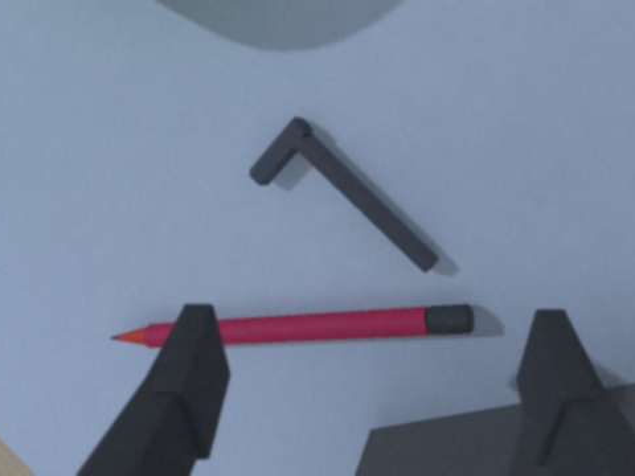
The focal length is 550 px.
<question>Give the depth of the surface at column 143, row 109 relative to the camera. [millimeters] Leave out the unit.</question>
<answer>158</answer>
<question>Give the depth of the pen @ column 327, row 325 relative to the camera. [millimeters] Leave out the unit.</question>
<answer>164</answer>
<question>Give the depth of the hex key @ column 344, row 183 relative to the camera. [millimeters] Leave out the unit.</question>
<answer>145</answer>
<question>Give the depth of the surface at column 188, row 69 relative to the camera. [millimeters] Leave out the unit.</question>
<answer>149</answer>
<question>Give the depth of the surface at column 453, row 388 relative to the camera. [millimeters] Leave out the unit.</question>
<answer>172</answer>
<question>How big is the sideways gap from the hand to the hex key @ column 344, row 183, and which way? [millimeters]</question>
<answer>left: 8</answer>
